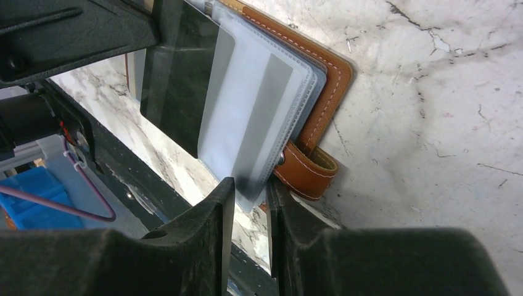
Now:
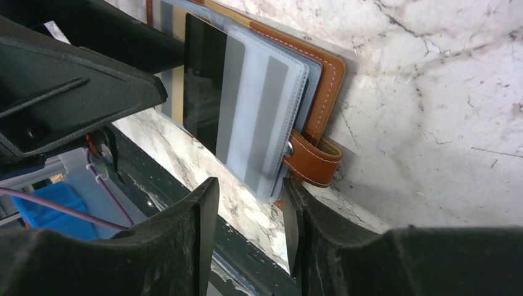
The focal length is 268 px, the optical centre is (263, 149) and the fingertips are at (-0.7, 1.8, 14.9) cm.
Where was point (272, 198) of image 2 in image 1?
[256, 202]
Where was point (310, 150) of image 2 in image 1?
[303, 161]
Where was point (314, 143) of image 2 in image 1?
[307, 152]
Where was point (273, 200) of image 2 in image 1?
[258, 203]
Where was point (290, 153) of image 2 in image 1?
[281, 162]
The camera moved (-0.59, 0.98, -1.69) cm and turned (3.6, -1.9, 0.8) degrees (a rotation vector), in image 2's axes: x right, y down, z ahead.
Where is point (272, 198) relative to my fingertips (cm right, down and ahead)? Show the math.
Match in image 1: (256, 202)
Lens distortion: small
Corrected for the turn = (256, 202) rotated by (-3.6, 1.9, -0.8) degrees = (266, 220)
Shift in y = 220 − 198 = 22 px
Pixels from centre = 220 − 149 = 71 px
Depth = (focal length × move down − pixels from centre × move ahead) / shift = (268 × 0.98 − 71 × (-1.69)) / 22 = (262.64 − (-119.99)) / 22 = 382.63 / 22 = 17.4 cm
Right of the camera = (x − centre x) × depth / focal length = (272 − 263) × 17.4 / 268 = 0.6 cm
Down from the camera = (y − centre y) × depth / focal length = (198 − 149) × 17.4 / 268 = 3.2 cm
Offset = (right, down, depth) − fingertips = (0.6, 3.2, 17.4) − (-0.7, 1.8, 14.9) = (1.3, 1.4, 2.5) cm
Is that point where the fingertips would close? no
